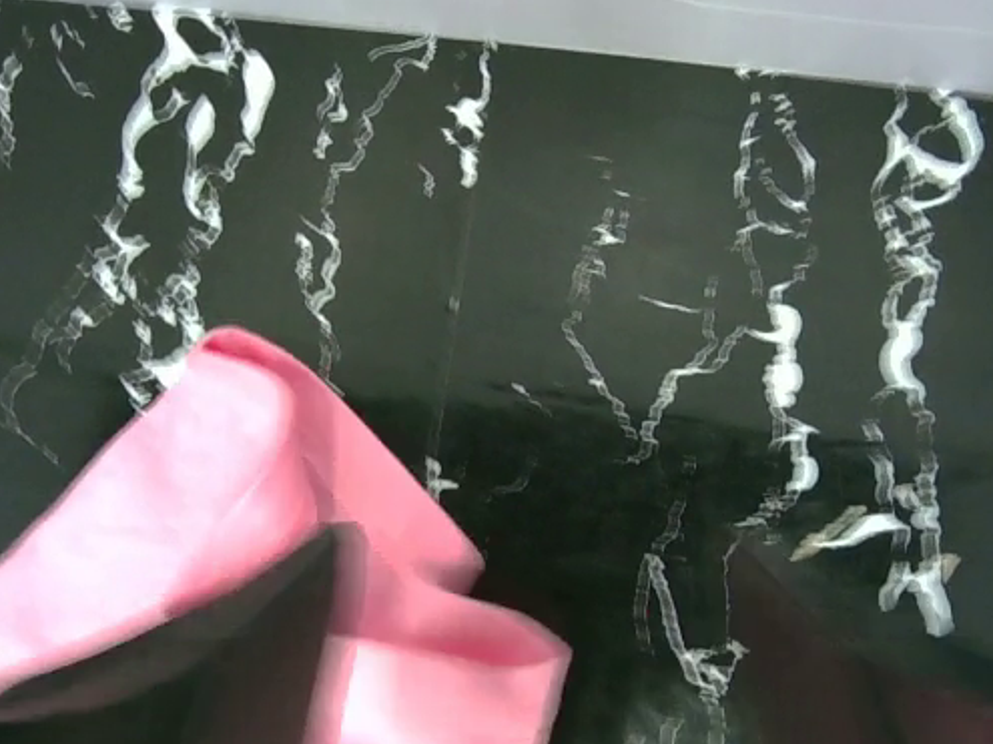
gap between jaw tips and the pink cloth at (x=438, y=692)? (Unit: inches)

2.8 in

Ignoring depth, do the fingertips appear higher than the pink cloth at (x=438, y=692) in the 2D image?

yes

